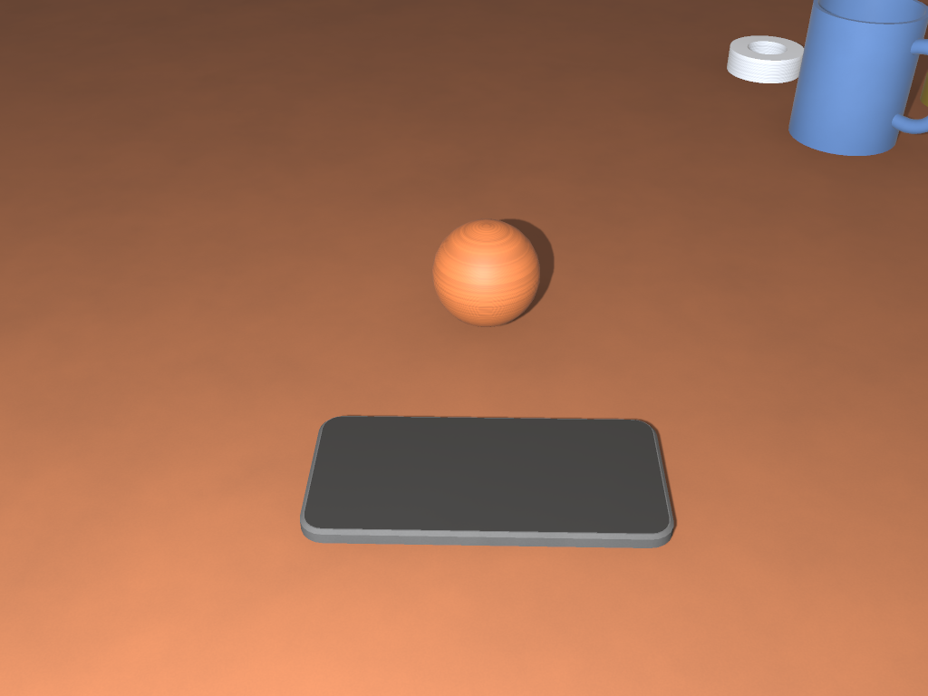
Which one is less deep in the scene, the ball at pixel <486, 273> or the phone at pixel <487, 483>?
phone
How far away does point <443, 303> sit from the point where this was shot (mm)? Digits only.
517
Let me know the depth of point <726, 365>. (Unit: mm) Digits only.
504
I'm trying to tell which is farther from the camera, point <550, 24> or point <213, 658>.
point <550, 24>
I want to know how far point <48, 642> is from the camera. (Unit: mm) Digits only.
370
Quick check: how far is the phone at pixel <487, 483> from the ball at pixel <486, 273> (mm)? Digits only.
118
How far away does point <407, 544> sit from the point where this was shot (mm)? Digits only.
406
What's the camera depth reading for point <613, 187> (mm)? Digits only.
664
